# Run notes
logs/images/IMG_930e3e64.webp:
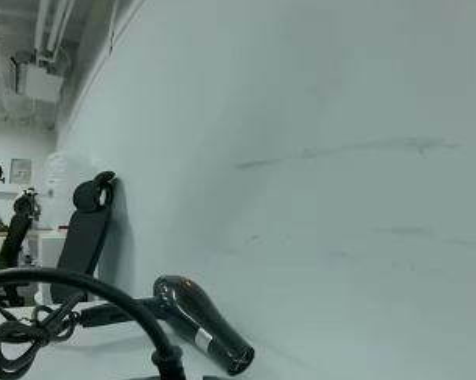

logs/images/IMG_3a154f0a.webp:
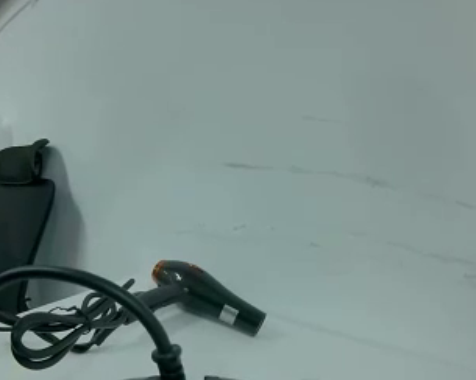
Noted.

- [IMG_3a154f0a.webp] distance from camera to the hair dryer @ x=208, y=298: 0.384 metres.
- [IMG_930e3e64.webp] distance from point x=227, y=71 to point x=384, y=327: 0.561 metres.
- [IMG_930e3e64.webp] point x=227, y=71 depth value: 0.546 metres.
